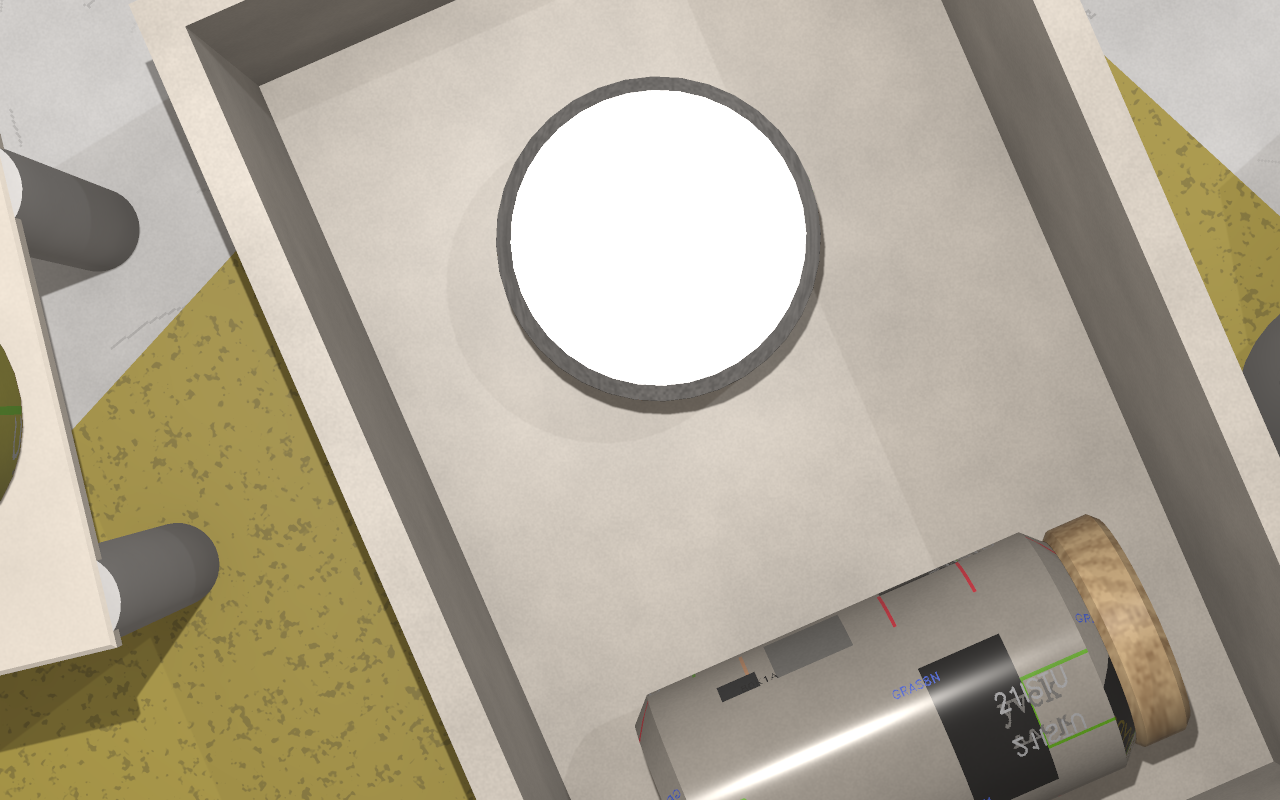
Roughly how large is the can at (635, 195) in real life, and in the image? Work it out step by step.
Physical size ≈ 8.4 cm
Edge pixels: (585, 94), (730, 383)
Size in pixels = √((730 - 585)² + (383 - 94)²) = 323 px
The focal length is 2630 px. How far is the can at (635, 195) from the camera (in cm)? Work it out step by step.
Distance = focal length × physical size / size in pixels = 2630 × 8.4 / 323 = 68.4 cm
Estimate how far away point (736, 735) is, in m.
0.659
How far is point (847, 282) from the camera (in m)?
0.720
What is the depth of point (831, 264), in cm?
72.0
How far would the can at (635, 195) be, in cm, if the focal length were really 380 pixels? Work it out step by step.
Distance = focal length × physical size / size in pixels = 380 × 8.4 / 323 = 9.9 cm
